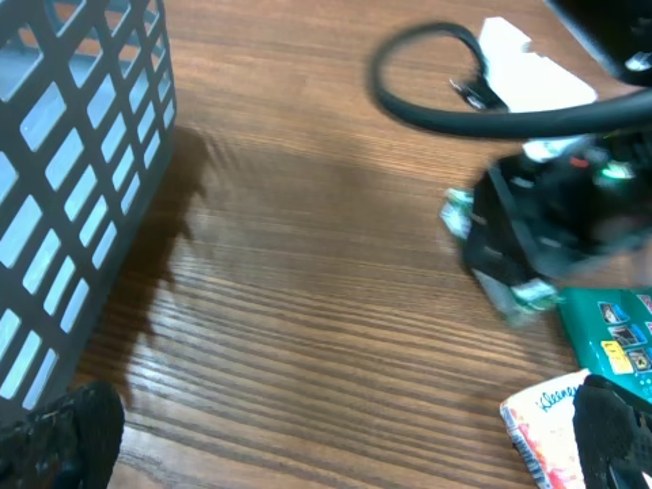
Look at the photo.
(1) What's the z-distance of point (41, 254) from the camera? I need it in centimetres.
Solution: 20 cm.
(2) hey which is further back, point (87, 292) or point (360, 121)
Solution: Point (360, 121).
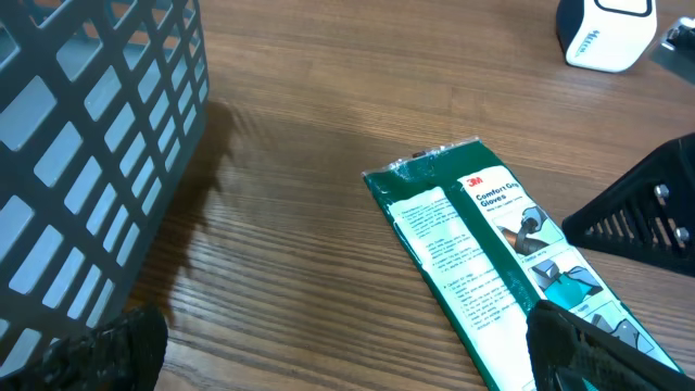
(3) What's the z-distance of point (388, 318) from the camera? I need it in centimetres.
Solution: 26 cm.
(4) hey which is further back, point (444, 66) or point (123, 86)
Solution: Point (444, 66).
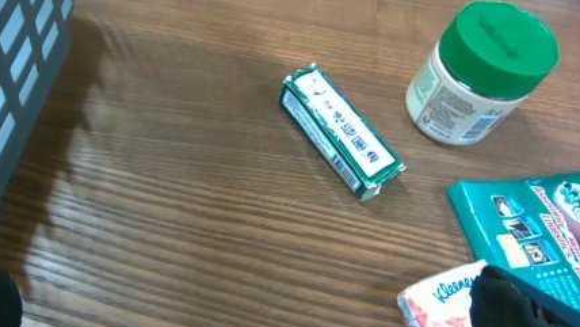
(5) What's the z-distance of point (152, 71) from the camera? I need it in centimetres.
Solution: 32 cm.
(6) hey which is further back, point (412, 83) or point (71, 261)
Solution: Point (412, 83).
